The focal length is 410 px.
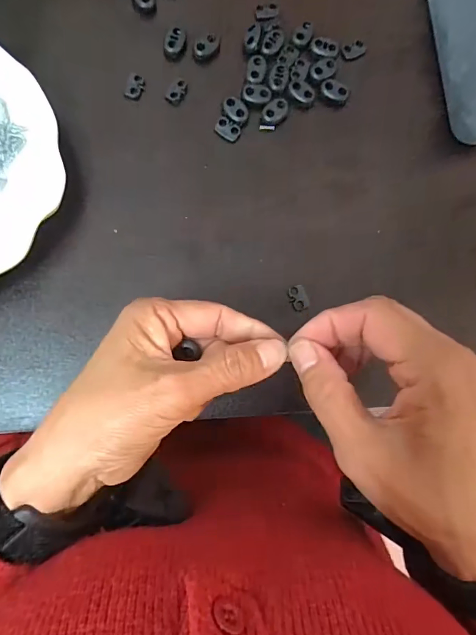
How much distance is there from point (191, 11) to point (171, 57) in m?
0.04

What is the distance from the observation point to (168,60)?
296 millimetres

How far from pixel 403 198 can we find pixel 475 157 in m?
0.07

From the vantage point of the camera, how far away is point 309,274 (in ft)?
0.94

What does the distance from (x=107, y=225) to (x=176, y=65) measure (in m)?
0.13

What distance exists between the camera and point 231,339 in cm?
21.4

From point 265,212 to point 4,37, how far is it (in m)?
0.23

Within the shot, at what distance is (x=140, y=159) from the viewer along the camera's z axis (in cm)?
29.1

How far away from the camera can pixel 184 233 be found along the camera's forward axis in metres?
0.29

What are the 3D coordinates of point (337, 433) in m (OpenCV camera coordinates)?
(0.044, 0.051, 0.183)

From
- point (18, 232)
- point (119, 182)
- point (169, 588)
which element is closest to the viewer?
point (169, 588)

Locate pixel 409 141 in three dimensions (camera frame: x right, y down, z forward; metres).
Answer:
(0.127, -0.130, 0.307)

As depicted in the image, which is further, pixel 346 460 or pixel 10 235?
pixel 10 235

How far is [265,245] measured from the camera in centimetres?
28.7

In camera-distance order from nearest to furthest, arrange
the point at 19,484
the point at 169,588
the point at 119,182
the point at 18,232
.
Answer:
the point at 169,588 → the point at 19,484 → the point at 18,232 → the point at 119,182

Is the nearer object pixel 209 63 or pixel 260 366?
pixel 260 366

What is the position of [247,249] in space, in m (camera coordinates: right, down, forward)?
(0.007, -0.047, 0.288)

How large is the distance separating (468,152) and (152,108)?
23.8 cm

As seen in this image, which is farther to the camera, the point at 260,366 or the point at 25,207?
the point at 25,207

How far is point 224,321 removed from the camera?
0.705 ft

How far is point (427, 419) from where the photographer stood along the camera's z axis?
16.4cm

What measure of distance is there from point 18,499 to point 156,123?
0.816ft

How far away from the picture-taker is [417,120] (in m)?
0.31
